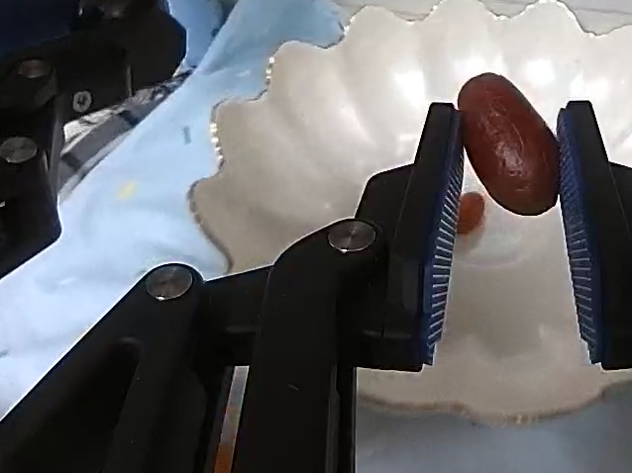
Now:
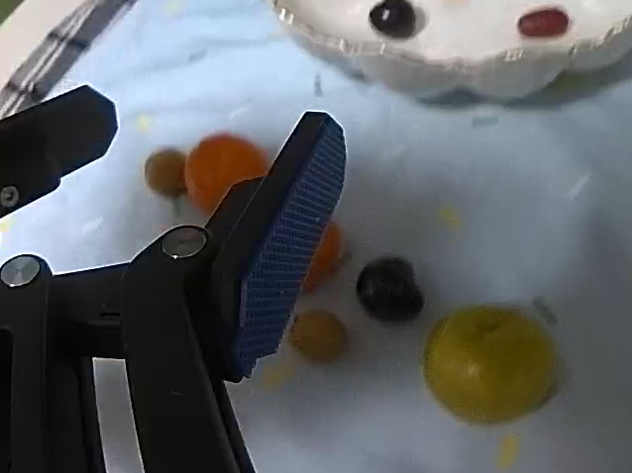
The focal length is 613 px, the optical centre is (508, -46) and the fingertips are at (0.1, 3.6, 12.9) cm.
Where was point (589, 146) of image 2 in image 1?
[609, 459]
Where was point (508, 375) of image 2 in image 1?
out of view
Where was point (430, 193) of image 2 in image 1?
out of view
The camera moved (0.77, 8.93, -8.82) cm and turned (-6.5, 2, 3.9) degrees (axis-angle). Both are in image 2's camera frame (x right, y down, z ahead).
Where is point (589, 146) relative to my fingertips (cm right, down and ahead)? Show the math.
Match in image 1: (609, 459)
Lens distortion: too large to triangulate
Depth by eye ~ 30.5 cm
Right of the camera ~ 4.2 cm
Down from the camera ~ 10.0 cm
Offset = (right, down, depth) - fingertips = (4.2, 10.0, 30.5) - (0.1, 3.6, 12.9) = (4.1, 6.4, 17.6) cm
Would the fingertips close on that exact spot? no
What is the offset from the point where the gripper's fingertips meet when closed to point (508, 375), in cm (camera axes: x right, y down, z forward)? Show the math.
Match in image 1: out of view, so can't triangulate
Depth by eye ~ 17.0 cm
Right of the camera ~ 0.0 cm
Down from the camera ~ 14.1 cm
Offset = (right, down, depth) - fingertips = (0.0, 14.1, 17.0) - (0.1, 3.6, 12.9) = (-0.1, 10.5, 4.1) cm
Would the fingertips close on that exact spot? no
